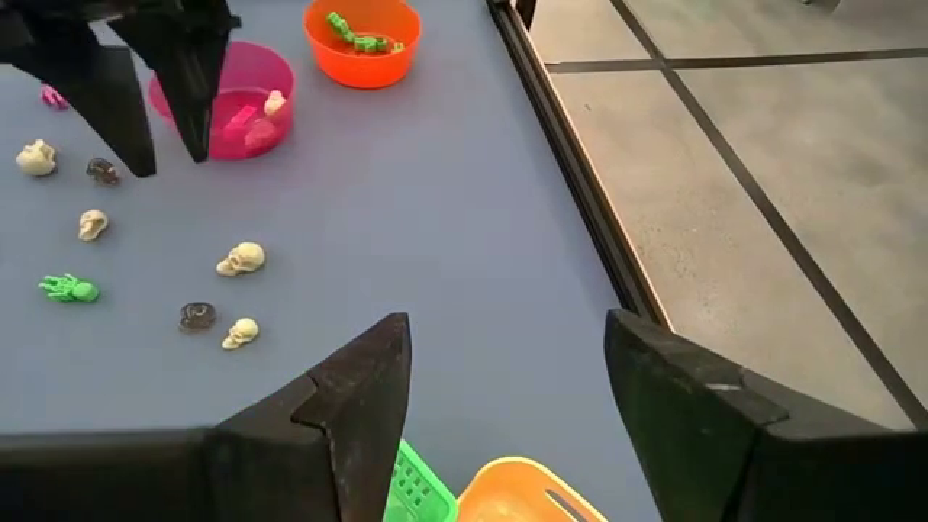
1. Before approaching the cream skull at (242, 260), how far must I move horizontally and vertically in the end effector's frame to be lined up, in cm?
Left: 17.2 cm / down: 6.8 cm.
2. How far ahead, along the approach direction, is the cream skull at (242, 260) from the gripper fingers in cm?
22.8 cm.
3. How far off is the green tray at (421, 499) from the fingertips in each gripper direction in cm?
Left: 3.4 cm / down: 16.7 cm / forward: 10.7 cm.
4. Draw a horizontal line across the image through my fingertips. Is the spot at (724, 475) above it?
No.
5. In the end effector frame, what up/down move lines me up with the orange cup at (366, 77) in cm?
Up: 5.9 cm.
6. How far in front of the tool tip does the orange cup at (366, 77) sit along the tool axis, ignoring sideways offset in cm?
40.7 cm.
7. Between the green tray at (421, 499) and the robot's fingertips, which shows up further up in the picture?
The robot's fingertips.
